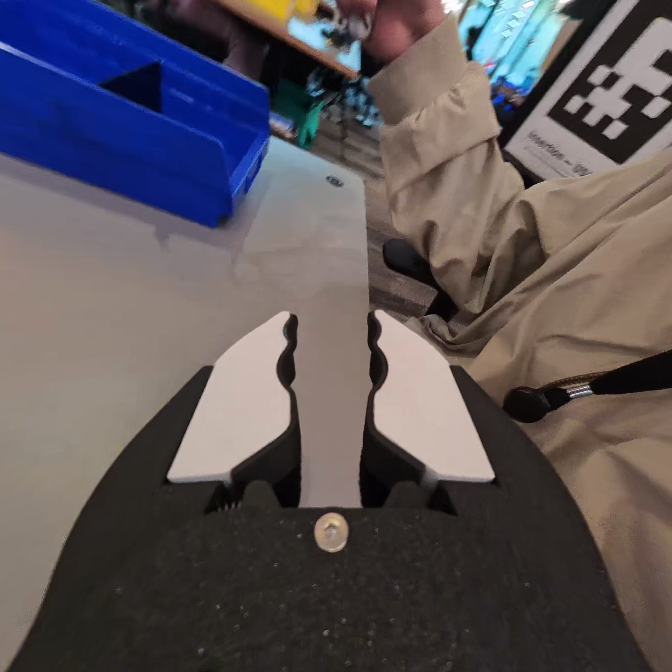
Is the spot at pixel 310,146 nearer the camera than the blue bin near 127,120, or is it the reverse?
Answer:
The blue bin near 127,120 is nearer.
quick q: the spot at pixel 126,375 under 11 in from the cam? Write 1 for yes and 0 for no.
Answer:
1
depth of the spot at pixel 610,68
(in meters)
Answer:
Depth: 0.416 m.
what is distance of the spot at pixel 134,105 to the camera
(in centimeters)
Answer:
Close to 23.4 cm.
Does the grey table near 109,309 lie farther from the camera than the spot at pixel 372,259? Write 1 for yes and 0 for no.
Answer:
0
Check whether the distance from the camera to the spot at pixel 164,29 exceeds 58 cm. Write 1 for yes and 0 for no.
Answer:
1
